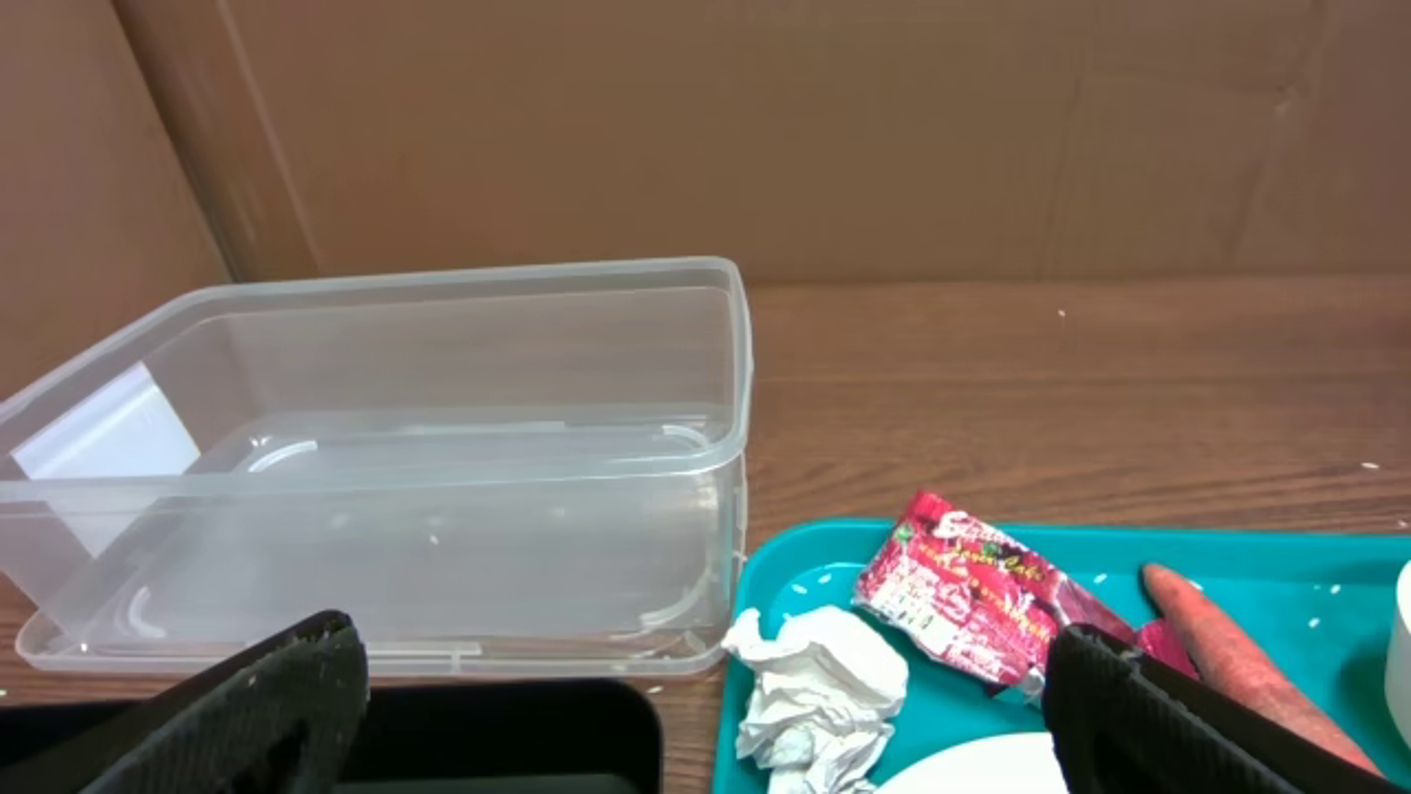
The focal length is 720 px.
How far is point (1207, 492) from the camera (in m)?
0.36
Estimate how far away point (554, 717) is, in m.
0.24
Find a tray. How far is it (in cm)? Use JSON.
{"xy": [1306, 585], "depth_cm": 30.2}
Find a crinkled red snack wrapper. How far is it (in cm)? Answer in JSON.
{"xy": [957, 583], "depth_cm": 29.2}
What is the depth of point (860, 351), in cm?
50.9
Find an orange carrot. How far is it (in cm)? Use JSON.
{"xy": [1237, 669], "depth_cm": 24.8}
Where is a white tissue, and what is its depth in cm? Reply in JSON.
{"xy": [830, 671], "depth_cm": 24.5}
